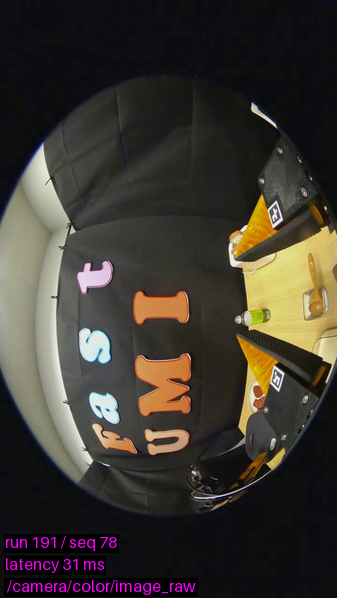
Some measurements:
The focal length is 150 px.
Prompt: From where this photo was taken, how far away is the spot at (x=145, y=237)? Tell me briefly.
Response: I'd say 83.2 centimetres.

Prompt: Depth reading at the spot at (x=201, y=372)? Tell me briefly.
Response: 71.7 centimetres from the camera.

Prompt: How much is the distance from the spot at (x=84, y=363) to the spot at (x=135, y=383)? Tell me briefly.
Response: Straight line: 37.0 centimetres.

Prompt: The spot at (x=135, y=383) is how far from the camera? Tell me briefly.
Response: The depth is 68.6 centimetres.

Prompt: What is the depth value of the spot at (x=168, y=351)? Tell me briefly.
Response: Depth: 72.8 centimetres.

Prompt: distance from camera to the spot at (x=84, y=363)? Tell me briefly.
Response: The depth is 68.4 centimetres.

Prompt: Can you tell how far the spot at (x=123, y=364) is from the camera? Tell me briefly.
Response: About 70.2 centimetres from the camera.

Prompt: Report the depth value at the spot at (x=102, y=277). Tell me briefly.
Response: About 78.0 centimetres from the camera.

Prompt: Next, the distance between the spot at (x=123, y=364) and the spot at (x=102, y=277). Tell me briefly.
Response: About 50.2 centimetres, straight-line.

